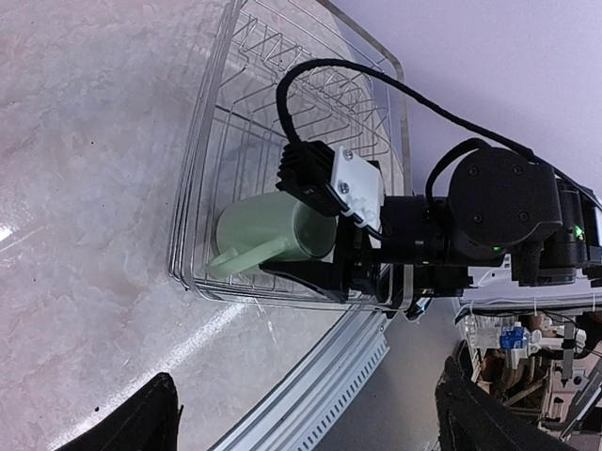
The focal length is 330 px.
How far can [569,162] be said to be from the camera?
0.478m

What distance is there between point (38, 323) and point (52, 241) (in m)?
0.077

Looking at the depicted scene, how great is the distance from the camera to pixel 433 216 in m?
0.237

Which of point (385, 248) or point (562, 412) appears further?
point (562, 412)

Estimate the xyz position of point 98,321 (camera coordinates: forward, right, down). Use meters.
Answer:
(0.262, -0.191, 0.090)

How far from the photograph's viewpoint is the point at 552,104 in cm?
45.6

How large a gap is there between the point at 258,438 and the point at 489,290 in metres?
0.653

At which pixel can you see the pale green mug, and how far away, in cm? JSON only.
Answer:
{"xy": [273, 230], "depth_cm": 28.3}

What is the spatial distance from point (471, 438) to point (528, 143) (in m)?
0.629

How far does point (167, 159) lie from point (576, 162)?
67.6cm

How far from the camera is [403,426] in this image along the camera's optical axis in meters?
0.569

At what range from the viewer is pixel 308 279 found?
0.258 m

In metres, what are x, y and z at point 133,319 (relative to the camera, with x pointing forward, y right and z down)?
(0.286, -0.164, 0.091)

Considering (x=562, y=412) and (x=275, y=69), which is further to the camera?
(x=562, y=412)

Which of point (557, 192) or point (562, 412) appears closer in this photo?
point (557, 192)

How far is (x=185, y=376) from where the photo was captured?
313 mm

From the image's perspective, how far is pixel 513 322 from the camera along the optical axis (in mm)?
758

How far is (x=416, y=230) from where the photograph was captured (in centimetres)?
23.9
